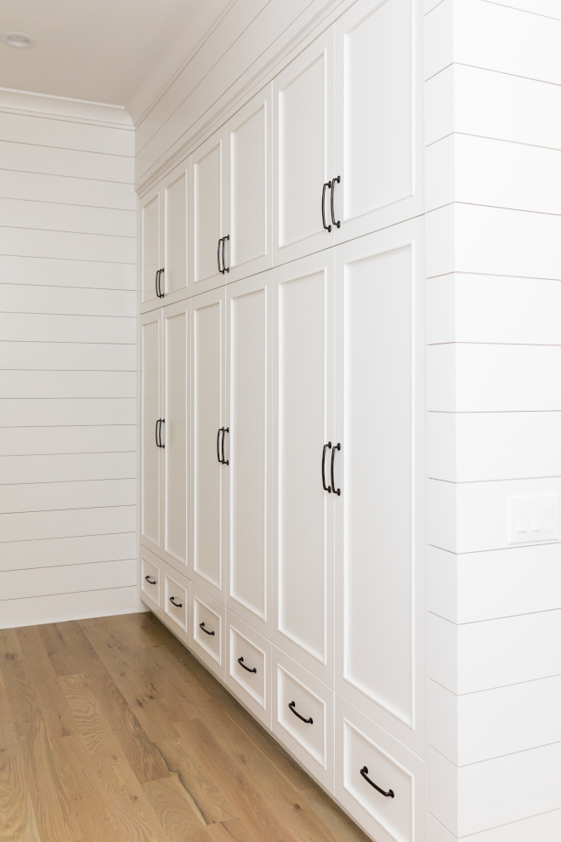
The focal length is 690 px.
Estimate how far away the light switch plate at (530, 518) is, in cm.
147.8
